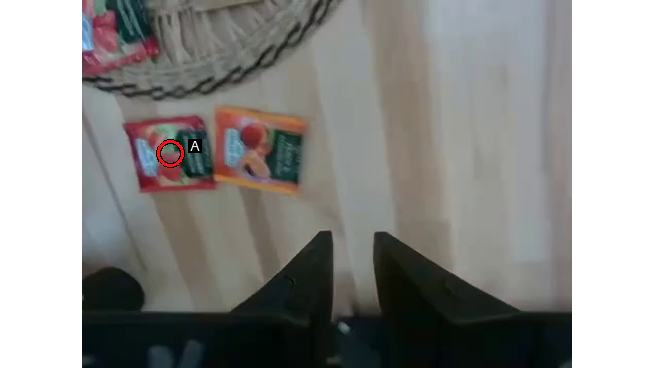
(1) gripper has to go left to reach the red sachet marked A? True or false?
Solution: true
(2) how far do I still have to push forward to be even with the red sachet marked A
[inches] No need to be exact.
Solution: around 7 inches
